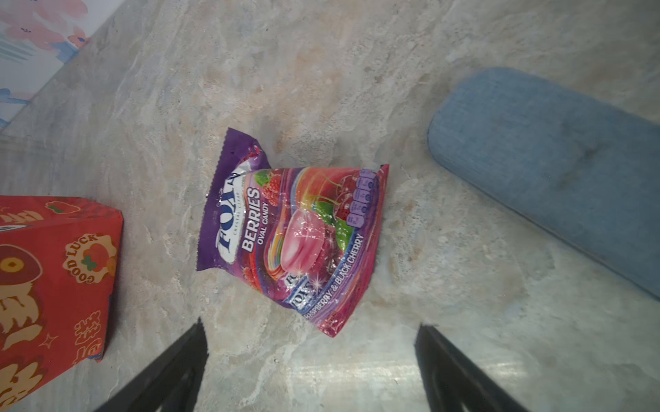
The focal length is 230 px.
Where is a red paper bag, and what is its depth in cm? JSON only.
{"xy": [60, 235], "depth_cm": 26.1}
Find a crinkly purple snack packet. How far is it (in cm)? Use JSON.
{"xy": [289, 232], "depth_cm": 17.8}
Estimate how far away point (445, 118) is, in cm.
14.5
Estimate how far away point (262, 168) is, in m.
0.192
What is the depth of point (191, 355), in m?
0.079
